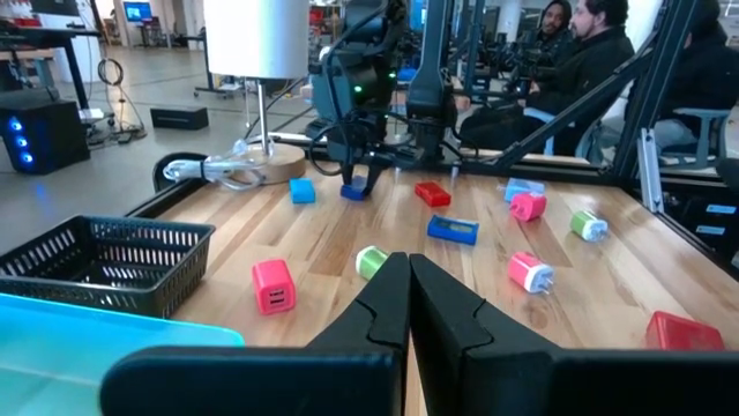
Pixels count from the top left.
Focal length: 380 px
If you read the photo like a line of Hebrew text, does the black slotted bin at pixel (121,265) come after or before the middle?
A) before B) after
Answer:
B) after
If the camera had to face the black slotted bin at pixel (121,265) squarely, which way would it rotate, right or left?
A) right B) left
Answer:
B) left
